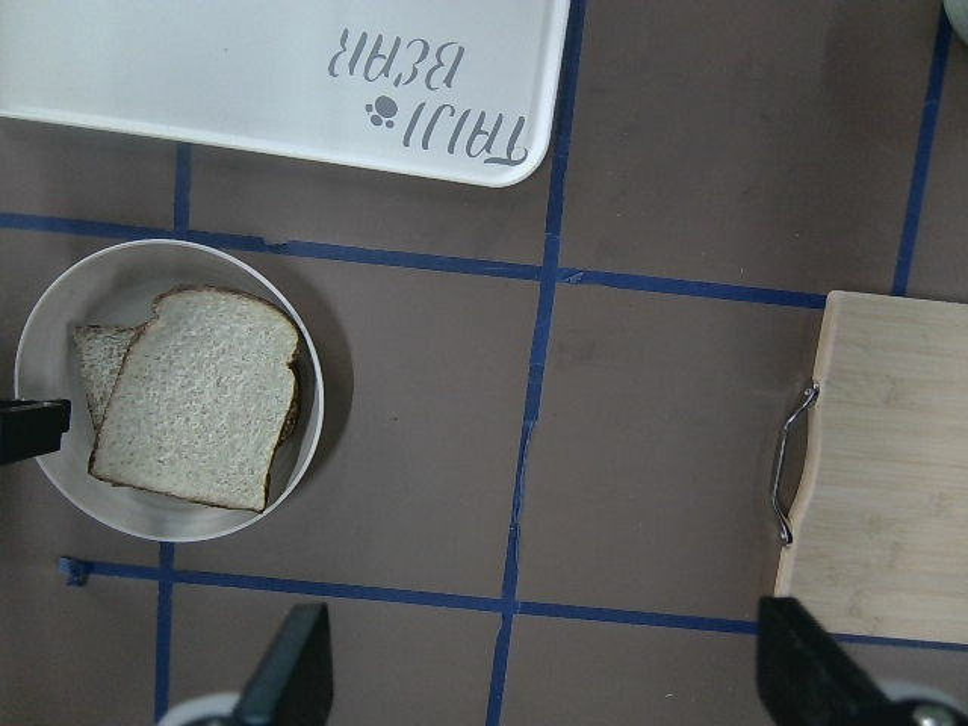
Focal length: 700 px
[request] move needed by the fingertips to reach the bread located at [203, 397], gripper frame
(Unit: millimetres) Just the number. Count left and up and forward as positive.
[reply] 186, 7, 270
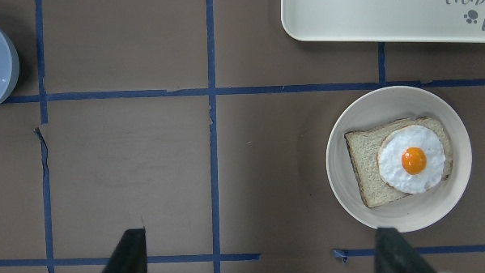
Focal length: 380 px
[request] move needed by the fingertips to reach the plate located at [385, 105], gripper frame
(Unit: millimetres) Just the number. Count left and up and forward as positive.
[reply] -202, 14, 365
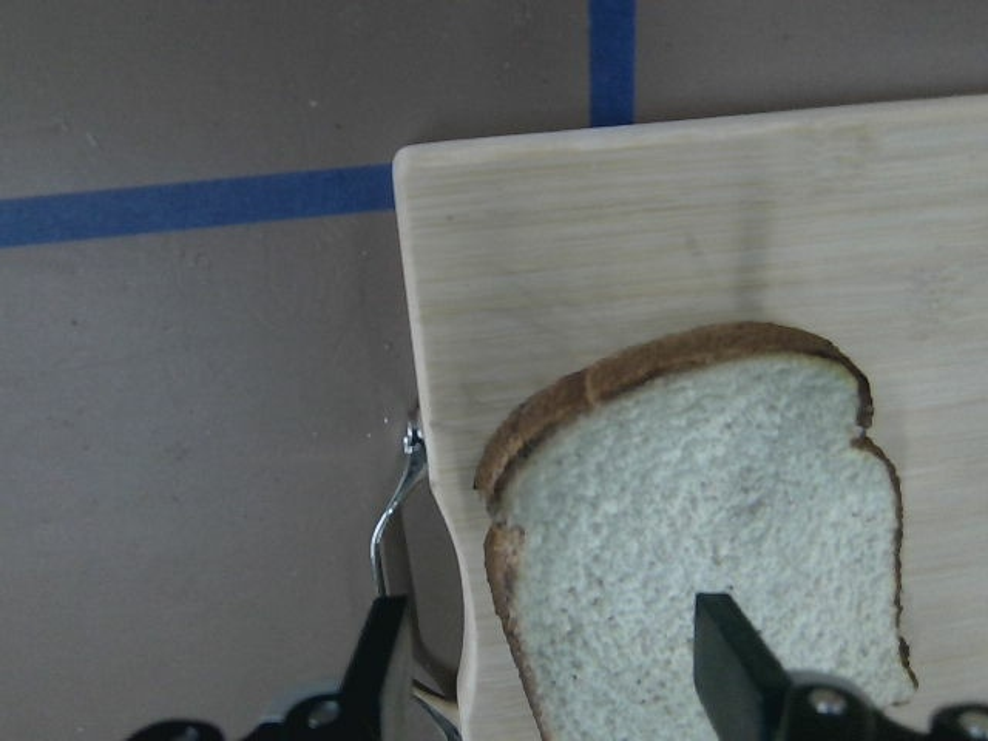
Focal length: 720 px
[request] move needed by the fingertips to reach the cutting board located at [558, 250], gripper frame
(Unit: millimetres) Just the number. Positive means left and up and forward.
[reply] -1, 83, 2
